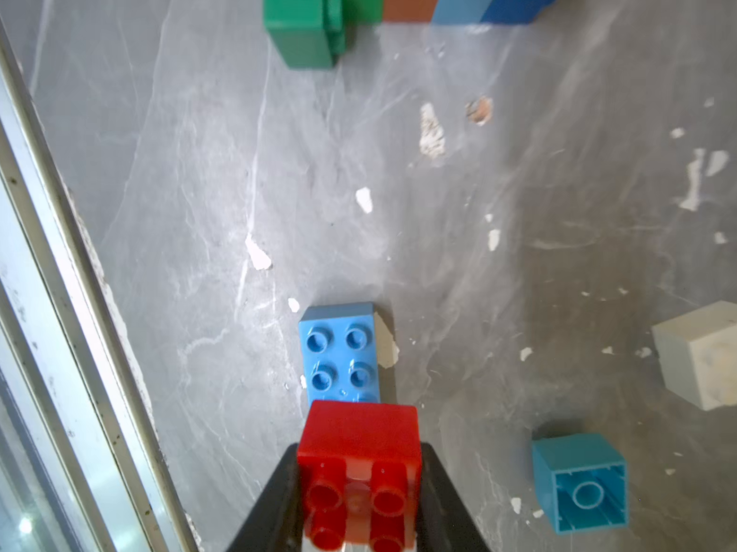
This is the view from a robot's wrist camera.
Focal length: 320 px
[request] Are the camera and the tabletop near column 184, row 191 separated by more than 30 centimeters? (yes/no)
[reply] No
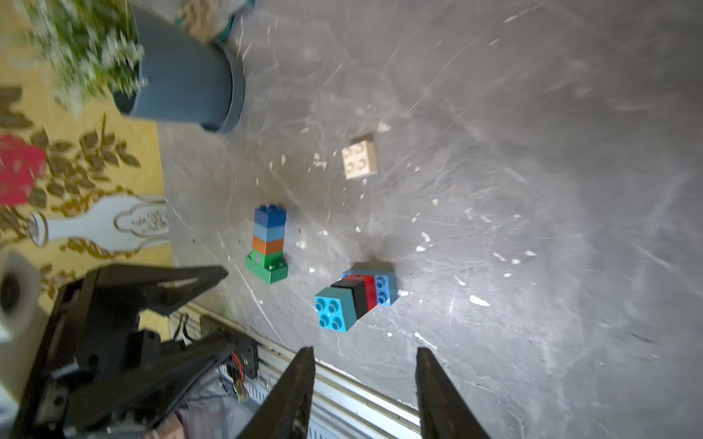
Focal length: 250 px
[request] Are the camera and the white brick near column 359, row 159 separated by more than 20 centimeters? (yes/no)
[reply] Yes
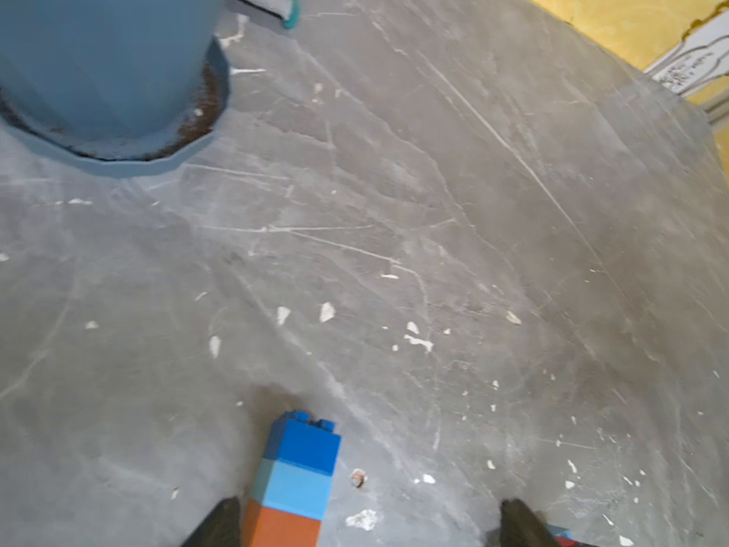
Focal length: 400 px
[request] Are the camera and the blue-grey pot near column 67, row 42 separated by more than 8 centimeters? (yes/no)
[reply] Yes
